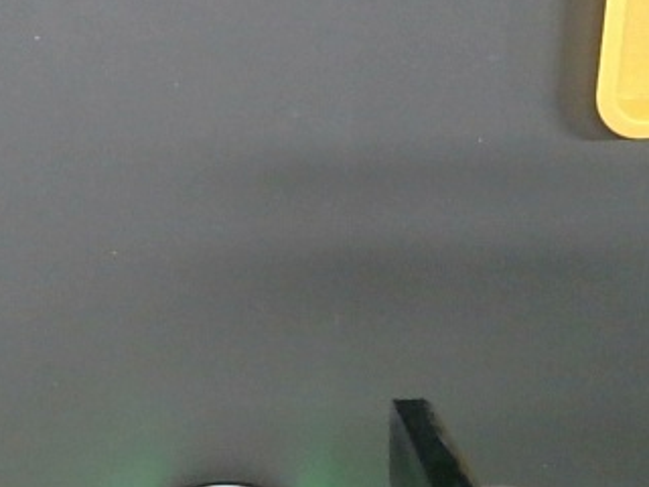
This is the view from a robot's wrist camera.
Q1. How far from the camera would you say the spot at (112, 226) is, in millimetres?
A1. about 617 mm

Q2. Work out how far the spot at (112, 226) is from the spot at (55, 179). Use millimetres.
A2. about 58 mm

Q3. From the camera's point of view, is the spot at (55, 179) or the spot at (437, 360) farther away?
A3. the spot at (437, 360)

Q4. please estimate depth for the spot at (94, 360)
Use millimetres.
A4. about 660 mm

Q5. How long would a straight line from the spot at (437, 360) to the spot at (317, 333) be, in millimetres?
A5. about 106 mm

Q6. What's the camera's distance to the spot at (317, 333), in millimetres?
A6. about 677 mm

